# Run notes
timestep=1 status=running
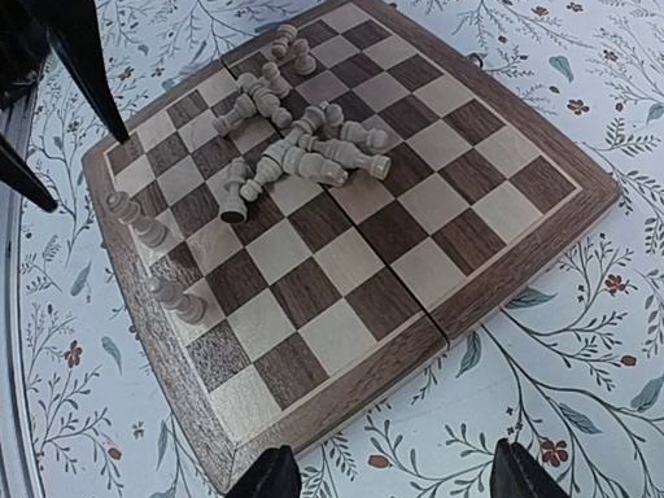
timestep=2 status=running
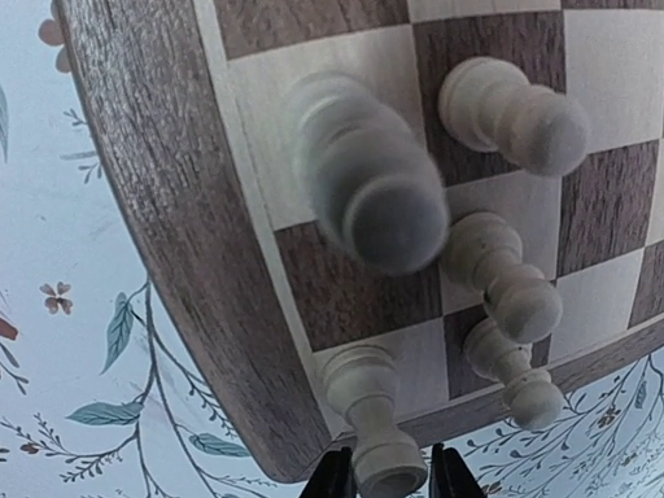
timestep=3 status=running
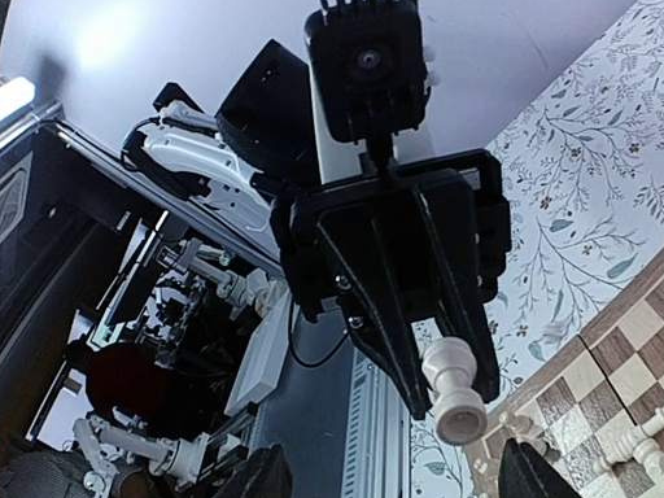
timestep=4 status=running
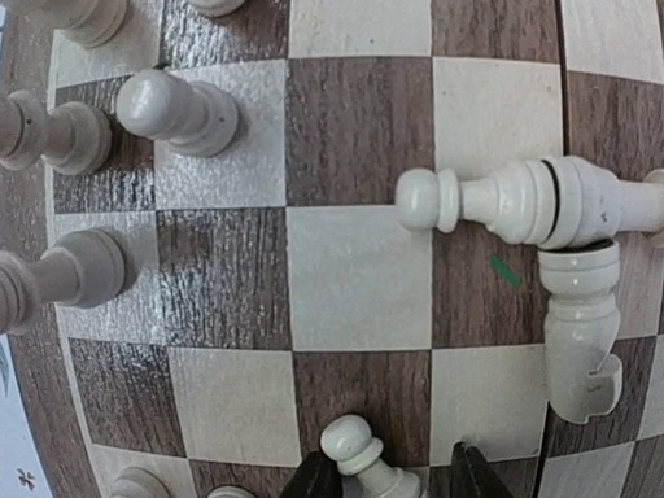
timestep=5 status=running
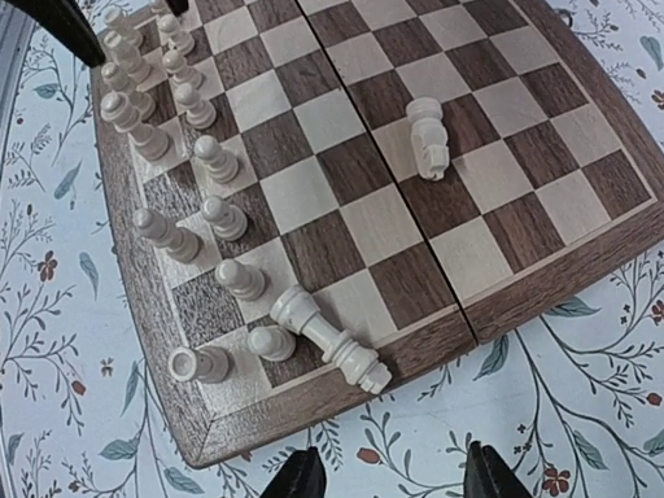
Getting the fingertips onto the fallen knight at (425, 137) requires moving 2 cm to the right, 5 cm up and 13 cm forward.
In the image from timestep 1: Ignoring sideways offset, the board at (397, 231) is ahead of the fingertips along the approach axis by 16 cm.
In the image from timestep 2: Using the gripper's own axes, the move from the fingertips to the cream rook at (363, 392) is 1 cm to the left, 2 cm up and 1 cm forward.
